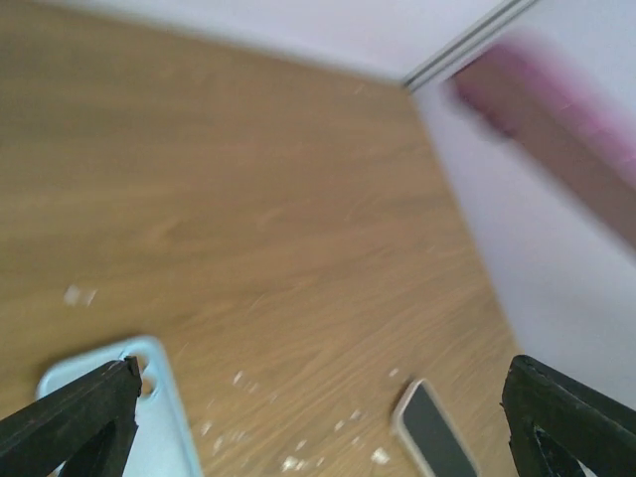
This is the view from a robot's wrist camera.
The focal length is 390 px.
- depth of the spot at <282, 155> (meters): 0.45
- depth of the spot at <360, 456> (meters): 0.38
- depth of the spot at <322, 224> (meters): 0.46
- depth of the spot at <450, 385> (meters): 0.52
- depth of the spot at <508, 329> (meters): 0.68
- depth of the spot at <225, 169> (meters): 0.39
